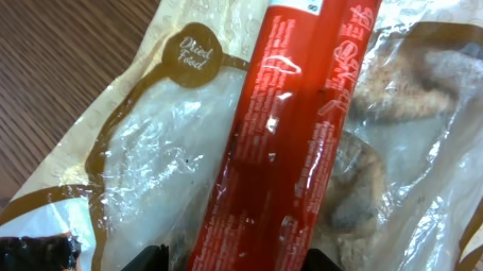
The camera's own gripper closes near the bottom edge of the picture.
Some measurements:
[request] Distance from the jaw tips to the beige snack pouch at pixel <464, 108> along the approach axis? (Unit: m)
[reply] Approx. 0.021 m.
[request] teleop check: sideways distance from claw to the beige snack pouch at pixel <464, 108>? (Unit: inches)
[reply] Right 2.6 in.
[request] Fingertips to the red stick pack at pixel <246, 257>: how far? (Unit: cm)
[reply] Approx. 1.1 cm.
